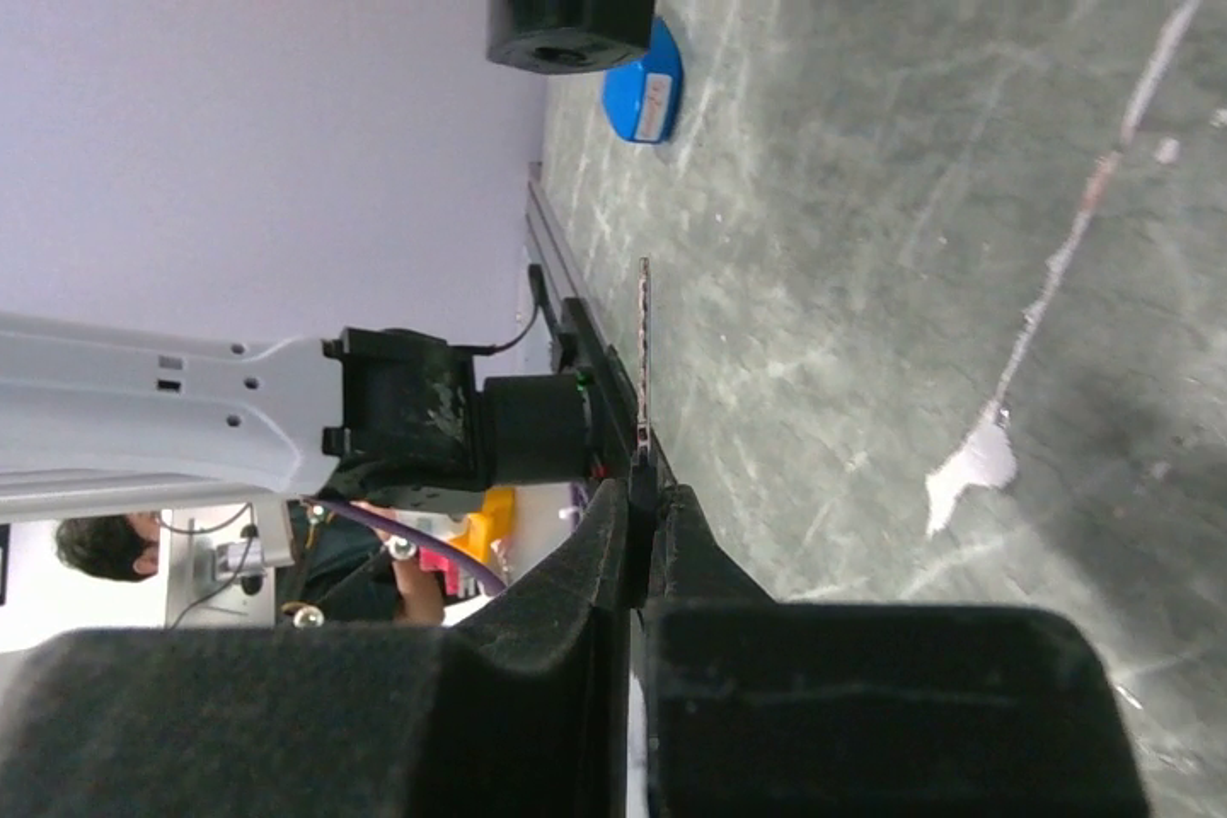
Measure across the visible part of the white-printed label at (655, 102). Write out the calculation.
Actual span ≈ 2.7 cm
Edge pixels: (648, 140), (661, 74)
Apparent span = √((661 - 648)² + (140 - 74)²) = 67 px
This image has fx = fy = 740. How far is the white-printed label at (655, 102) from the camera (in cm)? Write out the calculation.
Depth = focal length × actual span / apparent span = 740 × 2.7 / 67 = 29.8 cm
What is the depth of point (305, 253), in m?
0.61
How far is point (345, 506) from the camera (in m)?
0.36
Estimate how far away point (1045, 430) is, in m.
0.14
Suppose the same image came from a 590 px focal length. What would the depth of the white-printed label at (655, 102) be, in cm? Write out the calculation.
Depth = focal length × actual span / apparent span = 590 × 2.7 / 67 = 23.8 cm
